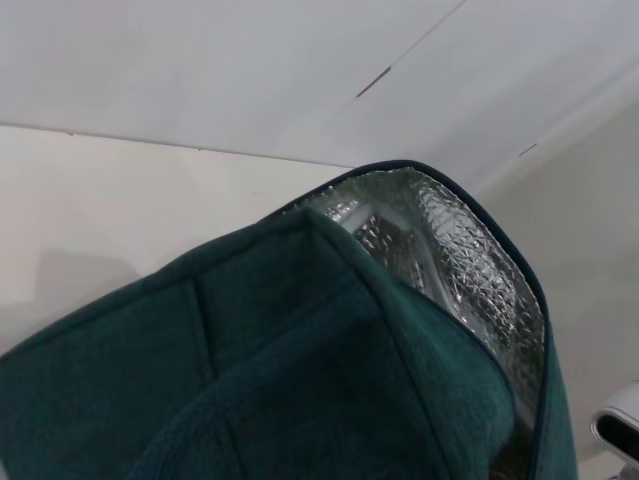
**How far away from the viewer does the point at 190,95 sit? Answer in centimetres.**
46.2 centimetres

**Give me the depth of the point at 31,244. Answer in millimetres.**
349 millimetres

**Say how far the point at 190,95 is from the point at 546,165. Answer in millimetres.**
1332 millimetres

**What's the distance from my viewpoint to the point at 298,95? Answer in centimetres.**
55.0 centimetres

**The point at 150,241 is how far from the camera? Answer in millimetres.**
427 millimetres

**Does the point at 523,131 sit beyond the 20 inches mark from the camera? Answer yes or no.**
Yes

